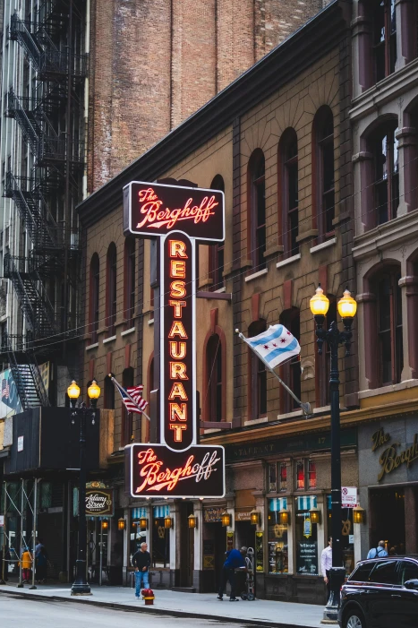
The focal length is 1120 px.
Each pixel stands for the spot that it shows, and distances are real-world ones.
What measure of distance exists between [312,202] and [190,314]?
6.11 meters

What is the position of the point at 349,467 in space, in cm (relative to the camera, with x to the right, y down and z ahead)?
(367, 400, 2919)

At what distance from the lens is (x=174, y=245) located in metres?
36.1

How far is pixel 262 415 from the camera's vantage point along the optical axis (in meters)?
34.3

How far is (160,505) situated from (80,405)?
882 centimetres

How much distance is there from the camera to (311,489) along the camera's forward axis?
31126 millimetres

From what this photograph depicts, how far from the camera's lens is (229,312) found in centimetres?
3653

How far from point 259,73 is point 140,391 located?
11.4m

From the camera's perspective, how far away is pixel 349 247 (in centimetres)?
2991

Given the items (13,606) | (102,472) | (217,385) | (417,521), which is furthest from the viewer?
(102,472)

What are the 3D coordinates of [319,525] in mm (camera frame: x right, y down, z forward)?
(2999, 5753, 30439)

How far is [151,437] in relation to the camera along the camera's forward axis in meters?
34.9

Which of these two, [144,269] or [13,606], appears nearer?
[13,606]

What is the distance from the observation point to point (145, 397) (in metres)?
42.9

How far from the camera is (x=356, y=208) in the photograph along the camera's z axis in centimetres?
2985

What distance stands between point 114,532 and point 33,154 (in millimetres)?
19964

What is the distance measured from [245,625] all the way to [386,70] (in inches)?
573

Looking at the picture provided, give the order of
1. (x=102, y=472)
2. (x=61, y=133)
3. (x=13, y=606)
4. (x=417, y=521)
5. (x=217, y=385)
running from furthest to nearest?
1. (x=61, y=133)
2. (x=102, y=472)
3. (x=217, y=385)
4. (x=13, y=606)
5. (x=417, y=521)

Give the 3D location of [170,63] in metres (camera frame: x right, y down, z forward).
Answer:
(-1.88, -12.24, 54.56)

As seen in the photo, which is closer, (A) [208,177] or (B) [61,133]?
(A) [208,177]

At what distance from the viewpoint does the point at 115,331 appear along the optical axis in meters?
46.1

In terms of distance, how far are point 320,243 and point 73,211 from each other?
72.6ft
